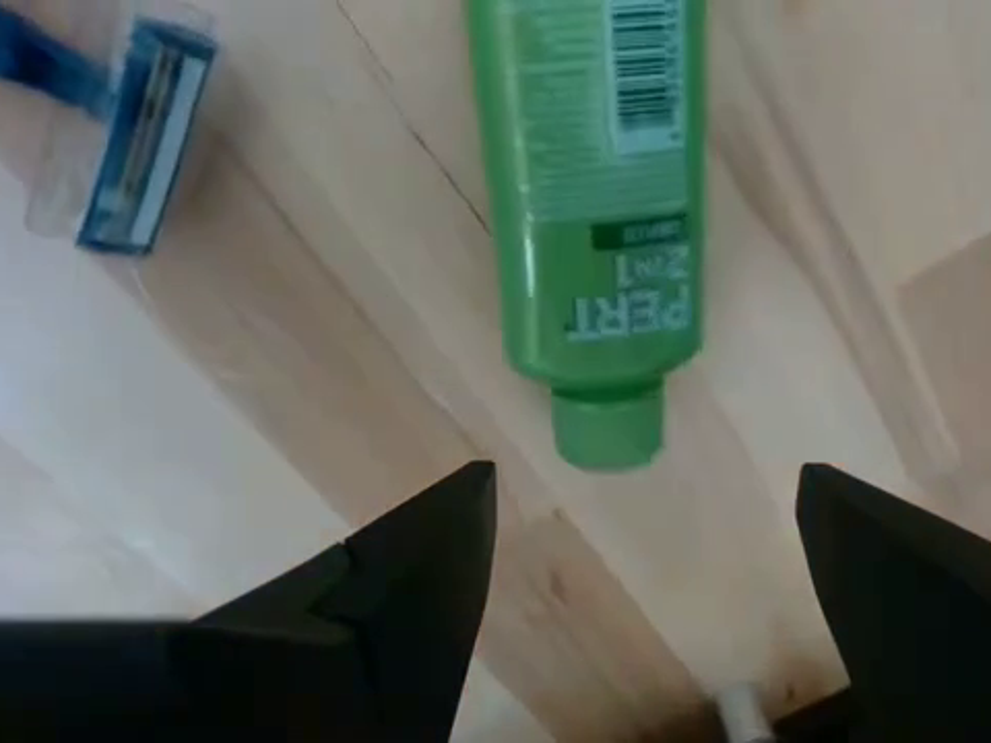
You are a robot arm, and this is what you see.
Copying the photo's arrangement of the blue razor at x=137, y=95 and the green bottle at x=587, y=62 onto a shelf, which side would the blue razor at x=137, y=95 occupy, left or right?
A. right
B. left

B

Bucketing x into two bins where bin 0 is the right half, which does the blue razor at x=137, y=95 fall in, column 0 or column 1?
A. column 0
B. column 1

B

